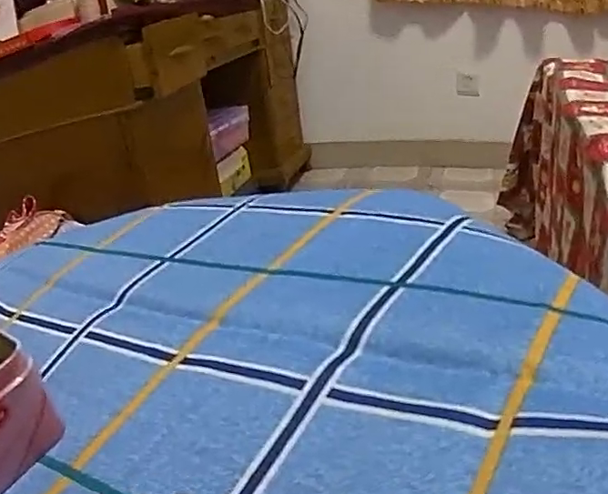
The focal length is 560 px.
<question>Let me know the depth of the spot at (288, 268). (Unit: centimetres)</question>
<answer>31.7</answer>
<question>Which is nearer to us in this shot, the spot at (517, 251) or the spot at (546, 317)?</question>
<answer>spot at (546, 317)</answer>
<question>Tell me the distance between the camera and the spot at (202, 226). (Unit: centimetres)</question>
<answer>39.6</answer>
